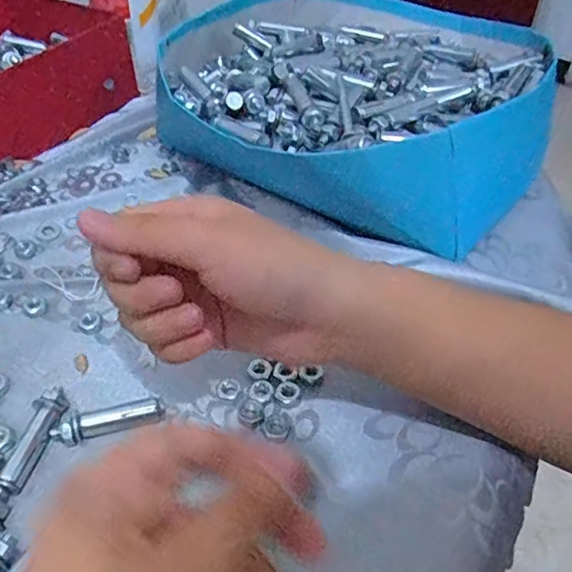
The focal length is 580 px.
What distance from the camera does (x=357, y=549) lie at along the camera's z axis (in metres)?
0.252

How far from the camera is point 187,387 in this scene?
0.313m

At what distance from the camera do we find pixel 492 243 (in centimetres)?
40.2

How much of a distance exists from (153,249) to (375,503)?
6.00 inches

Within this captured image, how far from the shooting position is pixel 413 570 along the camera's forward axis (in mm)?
250

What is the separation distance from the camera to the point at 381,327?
0.247 meters

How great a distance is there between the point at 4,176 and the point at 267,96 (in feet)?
0.708

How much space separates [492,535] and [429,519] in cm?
3.0

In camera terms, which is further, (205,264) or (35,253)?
(35,253)

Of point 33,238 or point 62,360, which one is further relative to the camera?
point 33,238

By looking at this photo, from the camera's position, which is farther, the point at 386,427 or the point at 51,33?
the point at 51,33

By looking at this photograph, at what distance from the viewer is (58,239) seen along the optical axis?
400 mm

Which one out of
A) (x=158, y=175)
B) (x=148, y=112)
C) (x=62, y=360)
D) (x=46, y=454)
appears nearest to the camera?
(x=46, y=454)

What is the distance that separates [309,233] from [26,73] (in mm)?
268

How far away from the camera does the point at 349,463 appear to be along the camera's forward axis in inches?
11.12

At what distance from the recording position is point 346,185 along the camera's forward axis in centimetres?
36.5

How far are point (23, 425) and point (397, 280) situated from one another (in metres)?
0.198

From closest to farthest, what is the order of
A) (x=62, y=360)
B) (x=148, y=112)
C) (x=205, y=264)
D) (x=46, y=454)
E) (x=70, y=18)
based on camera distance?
(x=205, y=264) < (x=46, y=454) < (x=62, y=360) < (x=148, y=112) < (x=70, y=18)

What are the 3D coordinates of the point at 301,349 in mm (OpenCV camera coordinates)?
(7, 27, 248)

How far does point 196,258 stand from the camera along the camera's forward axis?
22.0 cm

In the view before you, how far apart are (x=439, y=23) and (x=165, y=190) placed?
0.294m

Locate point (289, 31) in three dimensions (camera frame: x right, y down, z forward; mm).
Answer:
(3, -208, 461)

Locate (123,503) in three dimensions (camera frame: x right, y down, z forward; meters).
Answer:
(-0.048, 0.064, 0.173)
